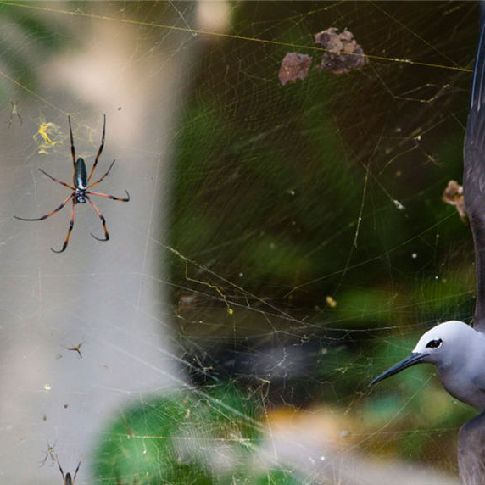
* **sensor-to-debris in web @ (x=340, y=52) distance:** 25.6 inches
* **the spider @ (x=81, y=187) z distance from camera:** 24.7 inches
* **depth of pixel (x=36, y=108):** 24.9 inches
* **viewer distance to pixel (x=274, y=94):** 25.4 inches
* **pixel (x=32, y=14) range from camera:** 24.9 inches
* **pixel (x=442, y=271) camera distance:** 25.2 inches
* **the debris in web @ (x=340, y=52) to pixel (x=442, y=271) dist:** 6.4 inches
